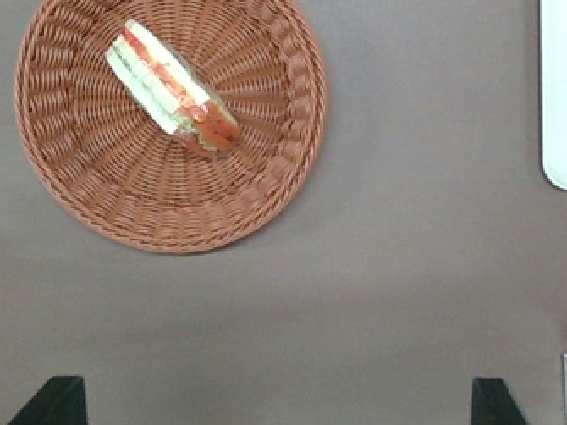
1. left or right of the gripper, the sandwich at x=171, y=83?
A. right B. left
B.
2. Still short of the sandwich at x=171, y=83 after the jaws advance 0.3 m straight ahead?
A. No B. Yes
B.
